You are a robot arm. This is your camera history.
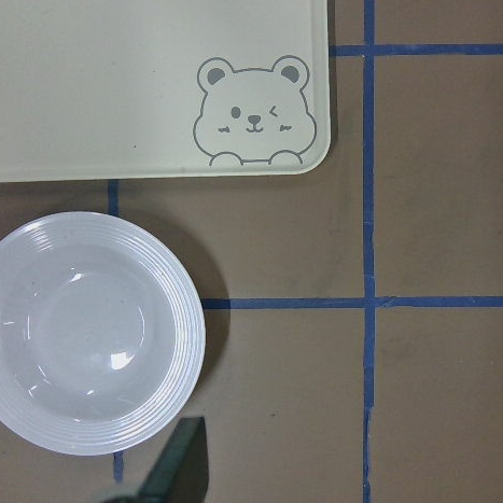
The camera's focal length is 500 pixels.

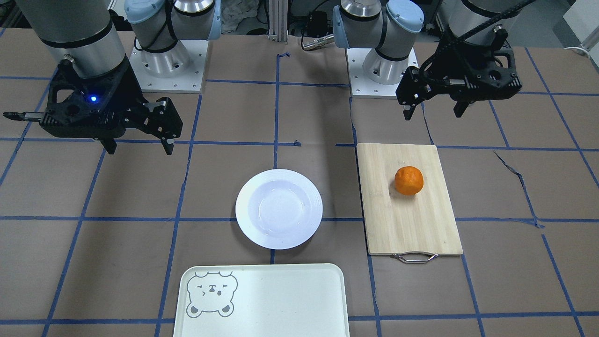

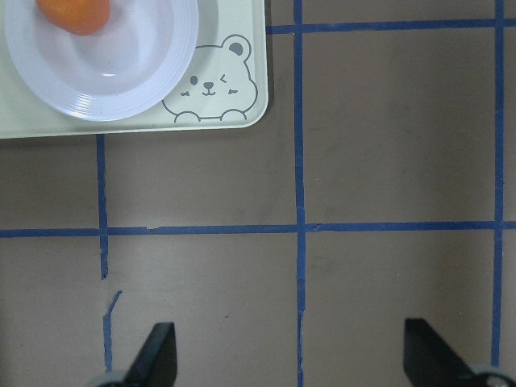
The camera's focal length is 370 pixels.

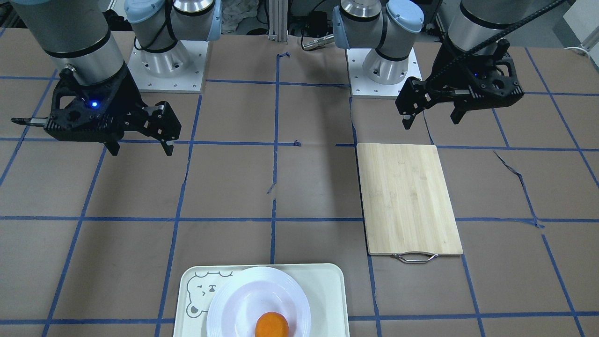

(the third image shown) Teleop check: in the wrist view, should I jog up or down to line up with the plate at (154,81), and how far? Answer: In the end effector frame, the vertical misalignment between the approach axis and the plate at (154,81) is 166 mm up.
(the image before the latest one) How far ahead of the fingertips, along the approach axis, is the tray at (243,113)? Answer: Projected onto the approach axis, the distance from the fingertips to the tray at (243,113) comes to 303 mm.
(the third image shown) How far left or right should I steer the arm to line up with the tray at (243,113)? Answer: Measured left/right from the fingertips, the tray at (243,113) sits 33 mm left.
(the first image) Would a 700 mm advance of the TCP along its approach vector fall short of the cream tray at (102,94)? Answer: No
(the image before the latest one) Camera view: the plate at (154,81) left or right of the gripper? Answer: Compared with the jaws, the plate at (154,81) is off to the left.
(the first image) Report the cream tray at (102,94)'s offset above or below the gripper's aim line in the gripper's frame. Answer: Aligning the fingers with the cream tray at (102,94), as seen in the wrist camera, takes a vertical move of 171 mm up.
